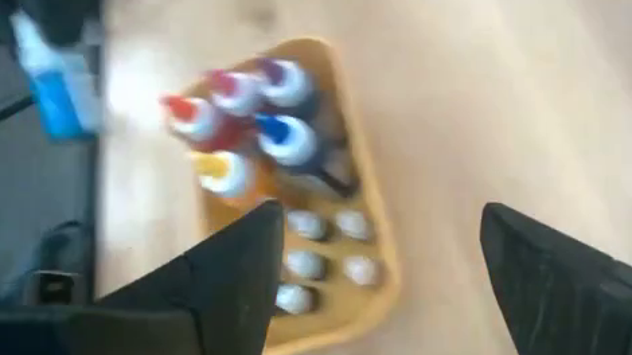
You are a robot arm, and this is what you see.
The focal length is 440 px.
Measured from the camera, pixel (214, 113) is 0.306 m away.
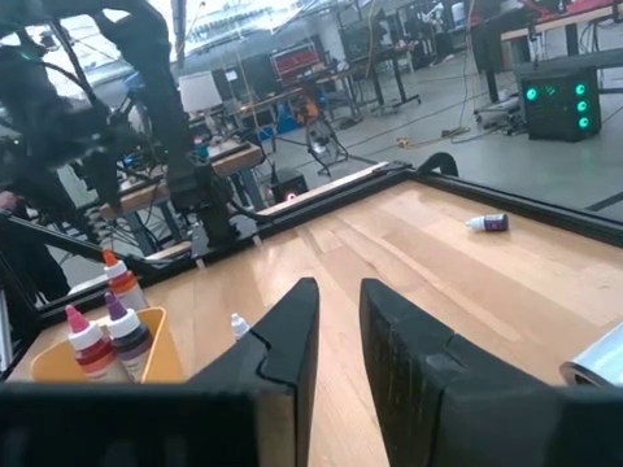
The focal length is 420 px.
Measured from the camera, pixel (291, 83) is 4.174 m away.
